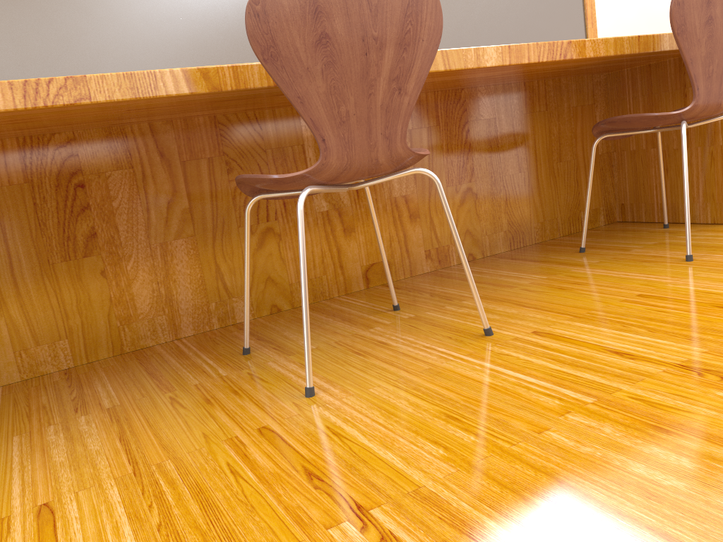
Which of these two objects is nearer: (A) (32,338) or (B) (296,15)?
(B) (296,15)

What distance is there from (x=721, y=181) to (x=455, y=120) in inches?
34.8

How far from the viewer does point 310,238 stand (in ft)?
5.92

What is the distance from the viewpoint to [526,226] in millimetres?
2191

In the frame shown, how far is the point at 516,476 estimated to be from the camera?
0.75 m

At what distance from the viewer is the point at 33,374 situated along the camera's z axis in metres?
1.49

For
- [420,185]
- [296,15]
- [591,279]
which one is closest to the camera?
[296,15]

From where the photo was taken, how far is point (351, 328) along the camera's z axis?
4.91ft

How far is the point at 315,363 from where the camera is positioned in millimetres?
1277

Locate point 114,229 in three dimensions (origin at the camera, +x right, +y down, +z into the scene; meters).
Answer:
(-0.61, -0.10, 1.55)

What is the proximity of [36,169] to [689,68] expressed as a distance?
64.3 inches

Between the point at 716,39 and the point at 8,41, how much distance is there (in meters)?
1.74

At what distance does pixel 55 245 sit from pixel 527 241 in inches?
58.7

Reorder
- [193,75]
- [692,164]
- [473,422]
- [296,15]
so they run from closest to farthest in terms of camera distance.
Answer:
1. [473,422]
2. [296,15]
3. [193,75]
4. [692,164]

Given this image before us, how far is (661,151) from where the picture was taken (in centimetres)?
204

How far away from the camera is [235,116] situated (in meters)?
1.67

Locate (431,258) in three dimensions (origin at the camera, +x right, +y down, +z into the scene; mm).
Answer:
(226, -40, 2012)

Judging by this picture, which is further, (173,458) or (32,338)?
(32,338)

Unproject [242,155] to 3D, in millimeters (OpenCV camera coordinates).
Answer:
(-321, -311, 1687)

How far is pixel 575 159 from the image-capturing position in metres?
2.28

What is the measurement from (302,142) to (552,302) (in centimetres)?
81

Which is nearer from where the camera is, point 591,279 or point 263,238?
point 591,279

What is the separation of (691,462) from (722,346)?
40cm
